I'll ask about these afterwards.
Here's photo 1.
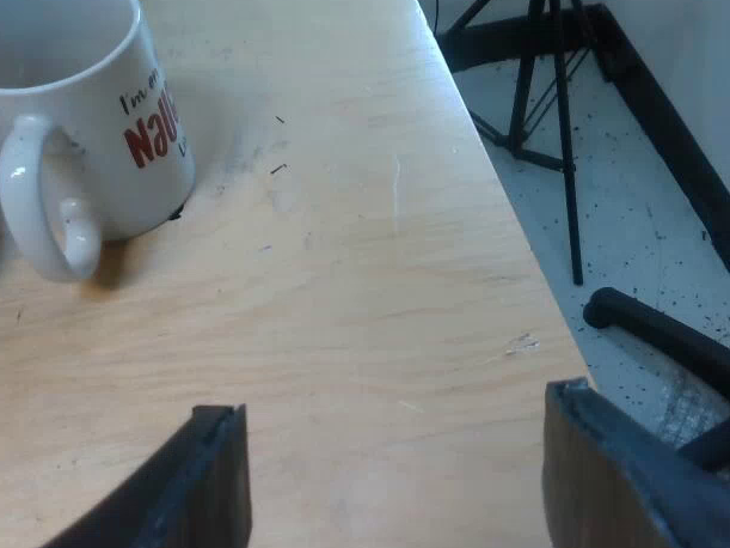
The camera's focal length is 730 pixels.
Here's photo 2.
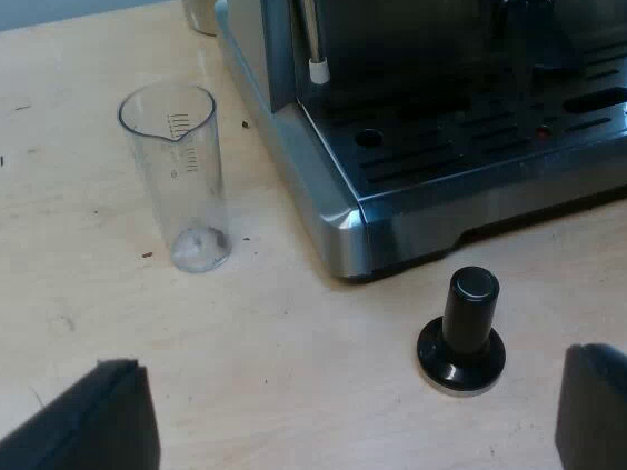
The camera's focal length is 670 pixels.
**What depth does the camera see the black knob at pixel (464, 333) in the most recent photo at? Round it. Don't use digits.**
Thirty-five centimetres.

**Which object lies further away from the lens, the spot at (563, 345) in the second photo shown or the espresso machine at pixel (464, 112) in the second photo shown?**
The espresso machine at pixel (464, 112) in the second photo shown.

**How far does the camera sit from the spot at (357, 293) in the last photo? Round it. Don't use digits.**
Forty-two centimetres.

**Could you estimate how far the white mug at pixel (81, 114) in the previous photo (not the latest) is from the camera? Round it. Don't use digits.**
Thirty centimetres.

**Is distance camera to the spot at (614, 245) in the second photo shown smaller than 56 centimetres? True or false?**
True.

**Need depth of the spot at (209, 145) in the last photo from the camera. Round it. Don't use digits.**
Thirty-seven centimetres.

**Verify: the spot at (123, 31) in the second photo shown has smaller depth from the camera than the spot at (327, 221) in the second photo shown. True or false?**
False.

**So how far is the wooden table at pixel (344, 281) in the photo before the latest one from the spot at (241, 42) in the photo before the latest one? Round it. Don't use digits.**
Nineteen centimetres.

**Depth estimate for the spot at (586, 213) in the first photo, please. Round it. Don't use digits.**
One hundred thirty centimetres.

